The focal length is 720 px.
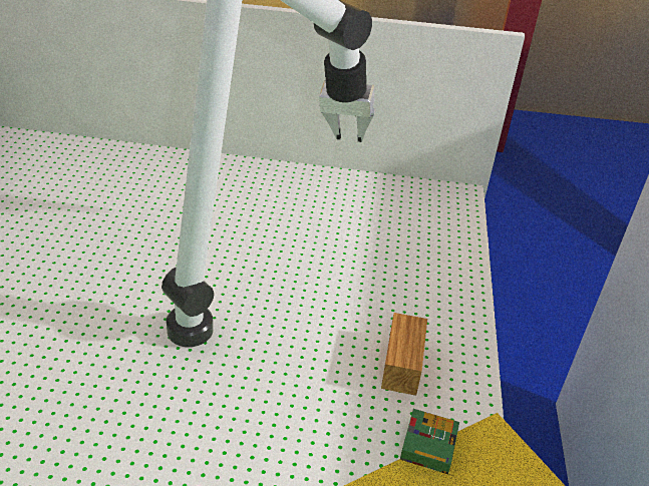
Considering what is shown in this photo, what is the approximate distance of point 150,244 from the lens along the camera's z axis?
1453mm

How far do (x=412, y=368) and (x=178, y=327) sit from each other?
15.77 inches

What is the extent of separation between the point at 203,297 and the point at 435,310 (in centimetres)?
44.3

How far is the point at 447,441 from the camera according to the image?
1095 millimetres

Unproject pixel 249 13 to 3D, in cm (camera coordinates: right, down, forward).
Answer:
(-16.0, -48.8, 152.1)

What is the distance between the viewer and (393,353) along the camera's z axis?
3.879 ft

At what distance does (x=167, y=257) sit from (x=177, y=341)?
0.246 m

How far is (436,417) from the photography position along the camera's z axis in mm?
1129

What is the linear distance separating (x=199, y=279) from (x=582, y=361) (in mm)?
1217

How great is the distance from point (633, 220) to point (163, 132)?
113.6 cm

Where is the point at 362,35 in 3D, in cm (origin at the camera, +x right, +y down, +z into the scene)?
(5.8, -31.5, 109.4)

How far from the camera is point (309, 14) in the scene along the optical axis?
1.035 metres

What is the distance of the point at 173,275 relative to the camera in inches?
47.07

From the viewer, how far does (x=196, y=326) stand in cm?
123.2

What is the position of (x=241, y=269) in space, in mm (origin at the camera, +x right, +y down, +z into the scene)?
(-163, 51, 1411)

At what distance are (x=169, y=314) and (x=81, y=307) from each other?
175 mm

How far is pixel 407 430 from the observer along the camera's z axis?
1105 millimetres

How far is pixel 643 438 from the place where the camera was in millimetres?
1504
